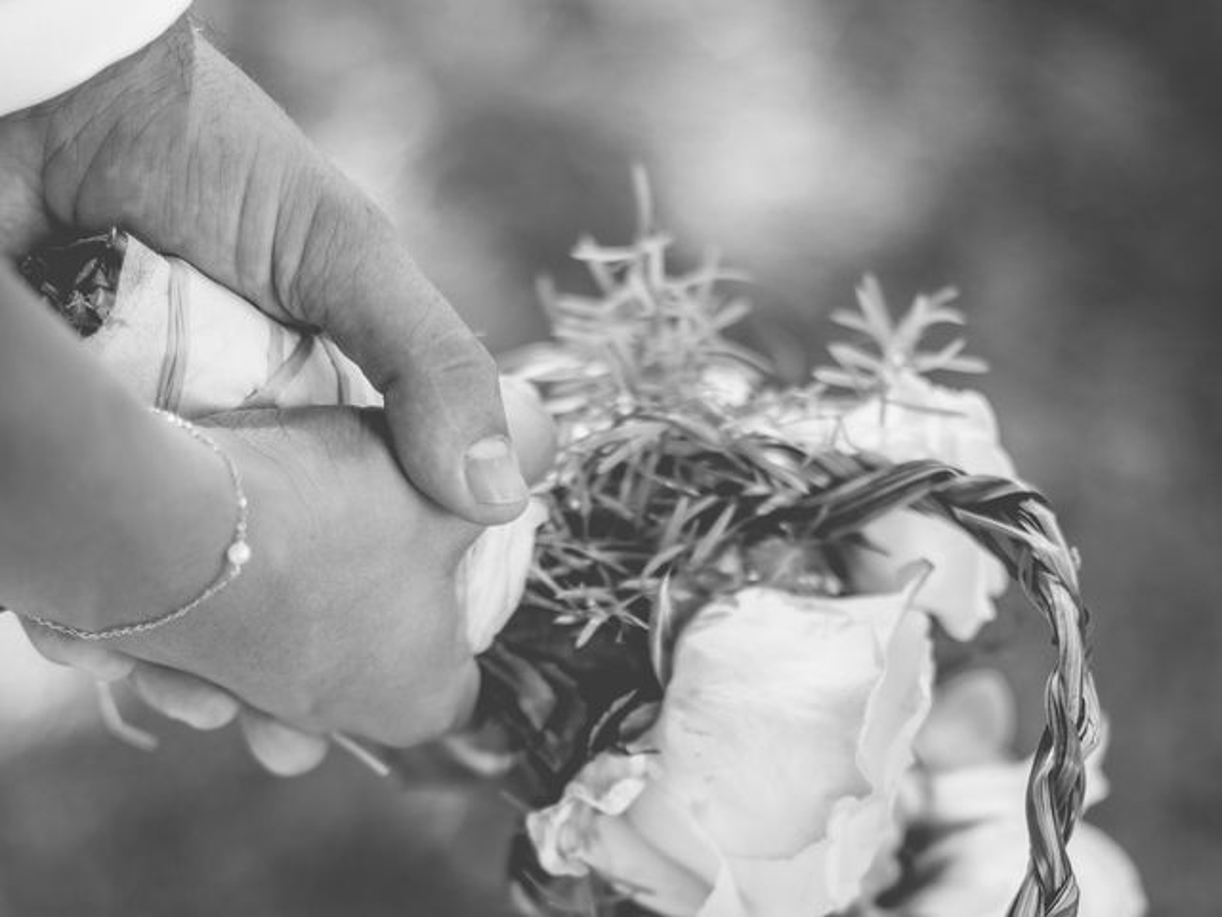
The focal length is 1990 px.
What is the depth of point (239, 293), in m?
0.427
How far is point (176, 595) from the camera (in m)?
0.382
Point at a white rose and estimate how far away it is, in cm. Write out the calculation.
Pixel: (915, 532)
Edges: (890, 392), (969, 639)
Apparent size = √((969 − 890)² + (639 − 392)²) = 259 px
Actual size ≈ 6.3 cm
Distance from the camera = focal length × actual size ÷ apparent size = 1990 × 6.3 ÷ 259 = 48.4 cm
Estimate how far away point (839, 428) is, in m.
0.475
